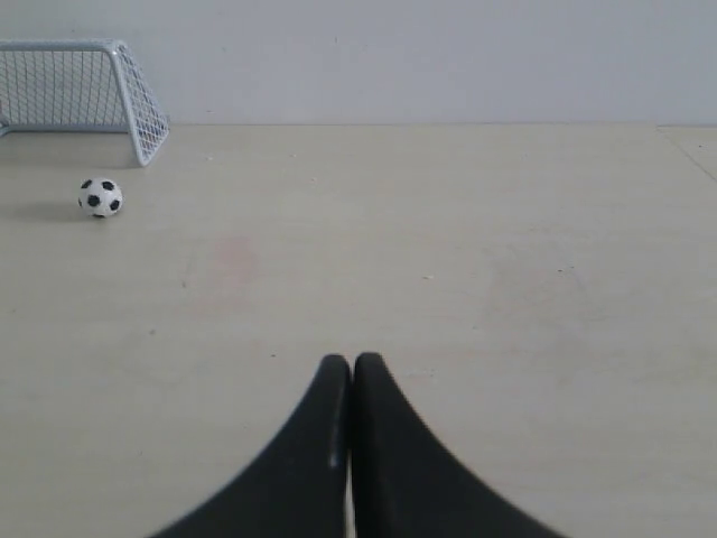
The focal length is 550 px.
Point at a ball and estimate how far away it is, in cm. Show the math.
Location: (101, 196)
Endpoints: (100, 178), (100, 216)
Span in the image = 216 - 178 = 38 px
Real span ~ 3.3 cm
Depth = focal length * real span / span in the image = 550 * 3.3 / 38 = 47.8 cm
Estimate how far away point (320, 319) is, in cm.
38.3
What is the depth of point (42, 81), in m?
0.639
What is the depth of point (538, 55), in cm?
62.4
